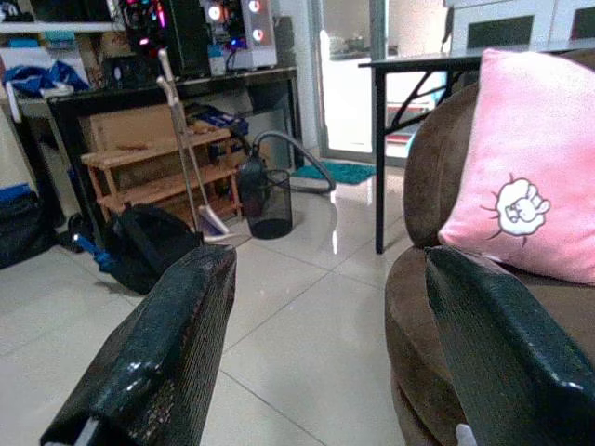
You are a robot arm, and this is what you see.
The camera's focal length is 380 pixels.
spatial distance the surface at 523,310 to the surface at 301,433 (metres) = 0.898
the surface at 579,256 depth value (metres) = 0.563
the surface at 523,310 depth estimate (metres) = 0.067
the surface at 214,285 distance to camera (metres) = 0.078
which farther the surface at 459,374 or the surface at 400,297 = surface at 400,297
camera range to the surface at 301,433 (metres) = 0.841
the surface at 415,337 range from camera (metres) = 0.584
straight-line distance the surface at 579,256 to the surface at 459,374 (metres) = 0.610
